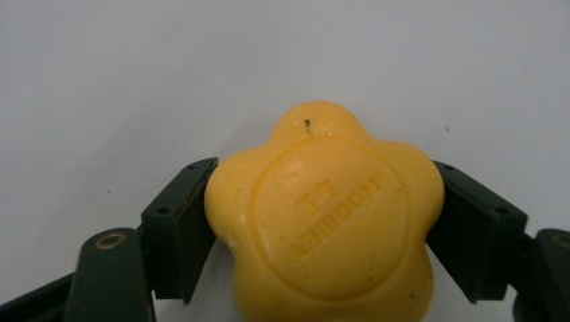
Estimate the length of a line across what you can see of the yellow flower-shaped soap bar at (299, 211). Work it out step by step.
Physical size ~ 5.7 cm
Edges: (206, 211), (438, 211)
Size in the image = 438 - 206 = 232 px
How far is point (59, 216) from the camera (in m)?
0.104
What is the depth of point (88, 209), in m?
0.104
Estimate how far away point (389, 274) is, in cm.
6.3
